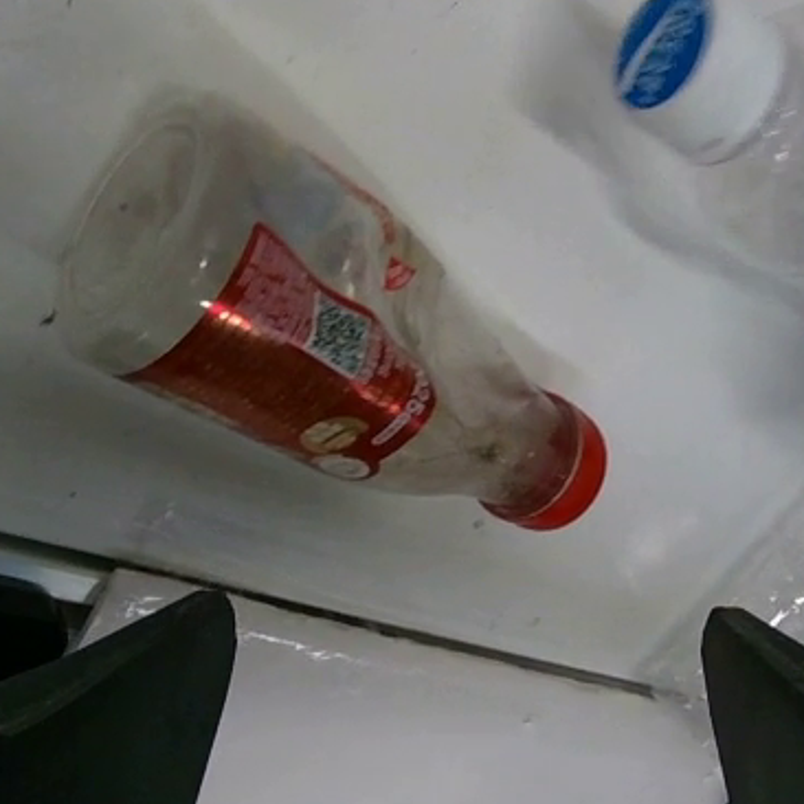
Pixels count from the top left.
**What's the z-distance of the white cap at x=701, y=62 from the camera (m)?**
Around 0.177 metres.

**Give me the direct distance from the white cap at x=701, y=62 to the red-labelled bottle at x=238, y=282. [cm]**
Close to 10.5 centimetres.

